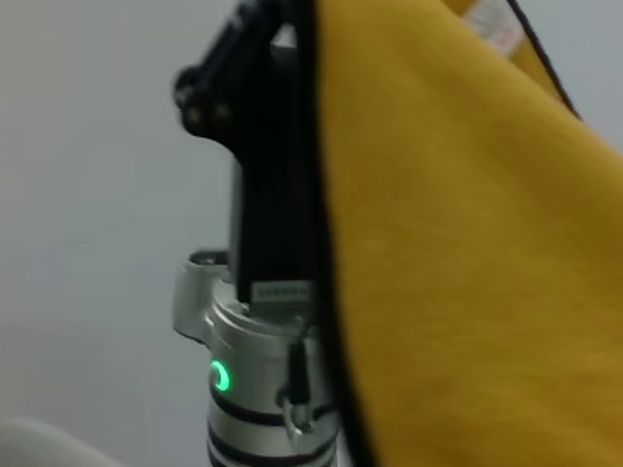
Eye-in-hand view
Q1. Work out how far the spot at (102, 138) is from the camera's viewpoint. Answer in centimeters.
A1. 82.2

Q2. Work out how far the spot at (46, 77) is from the camera's viewpoint. Answer in centimeters.
A2. 82.5

Q3. Work out how far the spot at (56, 328) is from the camera's viewpoint. Answer in centimeters.
A3. 78.8

Q4. Work out how far the spot at (73, 257) is from the camera's viewpoint. Answer in centimeters.
A4. 80.0

Q5. Work out how far the spot at (190, 151) is from the camera's viewpoint. Answer in centimeters.
A5. 83.0

Q6. Work out how far the spot at (131, 41) is from the camera's viewpoint. Answer in centimeters.
A6. 83.9

